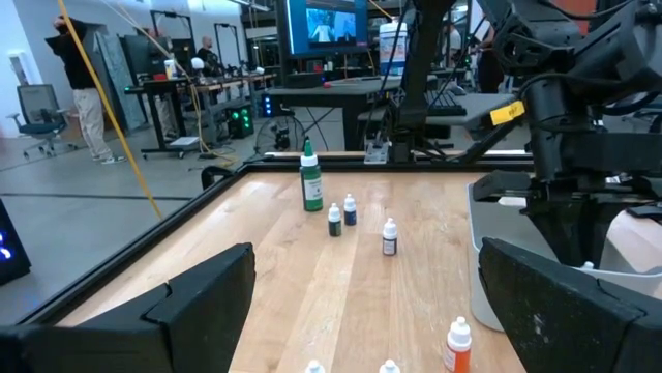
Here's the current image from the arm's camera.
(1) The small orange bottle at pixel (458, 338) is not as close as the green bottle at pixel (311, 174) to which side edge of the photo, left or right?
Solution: left
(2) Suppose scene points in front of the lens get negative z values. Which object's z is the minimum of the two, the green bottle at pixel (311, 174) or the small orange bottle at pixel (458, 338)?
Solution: the green bottle
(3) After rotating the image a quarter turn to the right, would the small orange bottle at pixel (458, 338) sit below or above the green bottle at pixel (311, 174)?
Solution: below
